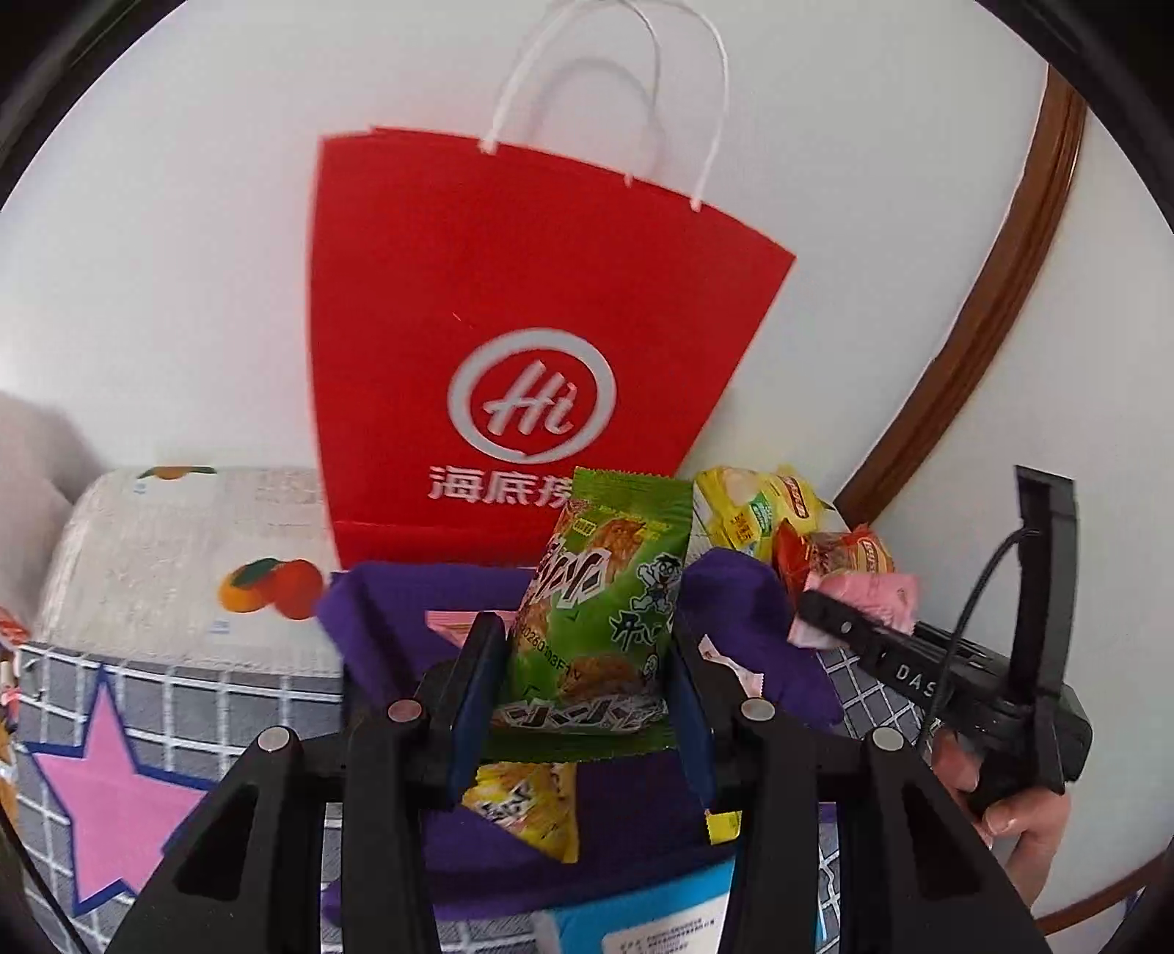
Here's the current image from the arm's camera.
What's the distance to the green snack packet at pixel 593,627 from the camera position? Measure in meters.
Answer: 0.092 m
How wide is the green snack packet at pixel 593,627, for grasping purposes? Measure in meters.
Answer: 0.036 m
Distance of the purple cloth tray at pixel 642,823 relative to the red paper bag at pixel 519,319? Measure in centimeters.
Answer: 28.6 cm
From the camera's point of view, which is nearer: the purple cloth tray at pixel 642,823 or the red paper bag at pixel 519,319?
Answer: the red paper bag
